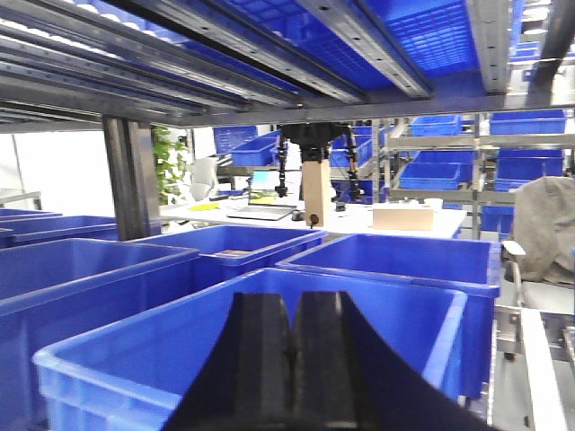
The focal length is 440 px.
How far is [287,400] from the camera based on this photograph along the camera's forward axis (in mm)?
81

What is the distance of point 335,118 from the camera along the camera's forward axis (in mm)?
1031

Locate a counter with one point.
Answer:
[267,222]

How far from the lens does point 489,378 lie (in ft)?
2.173

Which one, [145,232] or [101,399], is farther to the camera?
[145,232]

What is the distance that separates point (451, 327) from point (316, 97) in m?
0.691

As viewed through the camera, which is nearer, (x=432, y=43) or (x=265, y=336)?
(x=265, y=336)

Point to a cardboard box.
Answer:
[404,218]

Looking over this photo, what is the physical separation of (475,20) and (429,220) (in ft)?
4.120

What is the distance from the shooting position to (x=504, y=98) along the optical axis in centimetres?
87.1

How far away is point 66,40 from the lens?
0.617 m

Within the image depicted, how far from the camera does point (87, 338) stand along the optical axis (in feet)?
1.356

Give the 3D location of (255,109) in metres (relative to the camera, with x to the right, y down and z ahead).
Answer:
(-0.076, -0.233, 1.131)

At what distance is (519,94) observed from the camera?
857 millimetres

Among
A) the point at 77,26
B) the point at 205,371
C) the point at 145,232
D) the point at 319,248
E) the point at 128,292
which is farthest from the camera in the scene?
the point at 145,232

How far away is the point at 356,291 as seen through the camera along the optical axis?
0.673m

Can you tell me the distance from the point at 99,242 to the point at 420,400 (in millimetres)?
917

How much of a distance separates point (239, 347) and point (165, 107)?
1079 mm

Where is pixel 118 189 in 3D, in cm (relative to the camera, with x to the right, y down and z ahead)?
(-43.1, -2.7, 115.1)
